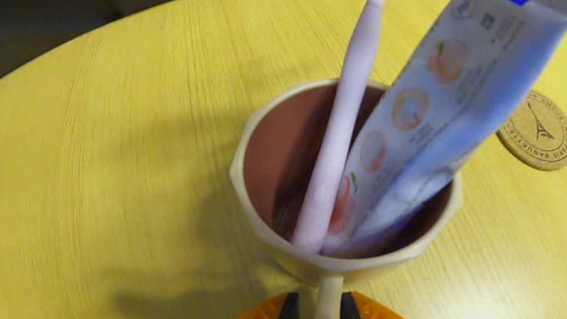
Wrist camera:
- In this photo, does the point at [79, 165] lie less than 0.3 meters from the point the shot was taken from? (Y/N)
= Y
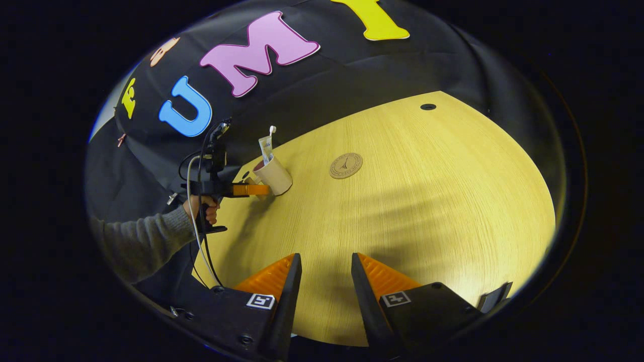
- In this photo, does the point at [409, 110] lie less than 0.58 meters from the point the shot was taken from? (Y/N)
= Y
